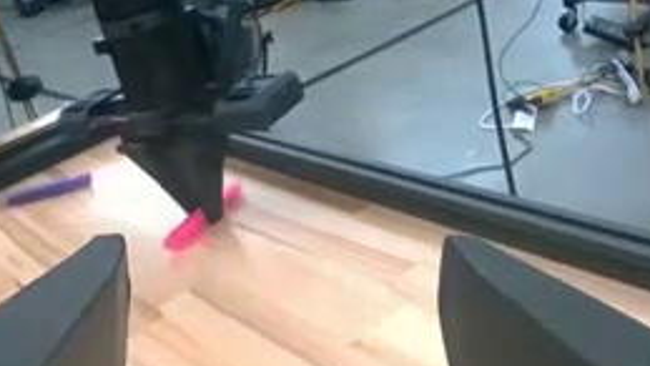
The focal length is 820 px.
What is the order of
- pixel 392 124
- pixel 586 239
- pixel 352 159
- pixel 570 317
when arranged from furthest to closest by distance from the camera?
pixel 392 124 → pixel 352 159 → pixel 586 239 → pixel 570 317

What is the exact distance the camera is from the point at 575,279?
424 mm

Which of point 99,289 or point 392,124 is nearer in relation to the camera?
point 99,289

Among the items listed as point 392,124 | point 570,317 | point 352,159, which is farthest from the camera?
point 392,124

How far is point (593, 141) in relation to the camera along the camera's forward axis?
2235 mm

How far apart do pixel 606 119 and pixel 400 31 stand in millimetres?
1478

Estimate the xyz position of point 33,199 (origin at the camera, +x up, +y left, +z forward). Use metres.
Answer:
(-0.015, 0.257, 0.690)

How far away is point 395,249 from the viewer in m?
0.486

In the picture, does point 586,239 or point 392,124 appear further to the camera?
point 392,124

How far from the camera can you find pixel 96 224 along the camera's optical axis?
0.617m

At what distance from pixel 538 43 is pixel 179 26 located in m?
2.668

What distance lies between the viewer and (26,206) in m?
0.683

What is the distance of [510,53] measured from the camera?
2988 mm

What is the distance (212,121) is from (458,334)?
1.349ft

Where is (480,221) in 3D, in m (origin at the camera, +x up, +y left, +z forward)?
(-0.022, -0.087, 0.485)

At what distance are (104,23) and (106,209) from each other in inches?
7.42

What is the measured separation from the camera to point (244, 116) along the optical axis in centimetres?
48.4

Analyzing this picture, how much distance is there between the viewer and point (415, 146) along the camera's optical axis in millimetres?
2556

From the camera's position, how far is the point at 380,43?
139.75 inches

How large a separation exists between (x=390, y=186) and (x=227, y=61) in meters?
0.133

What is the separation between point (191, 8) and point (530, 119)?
206.0cm

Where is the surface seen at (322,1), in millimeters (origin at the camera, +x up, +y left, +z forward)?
(1018, 26, 4523)
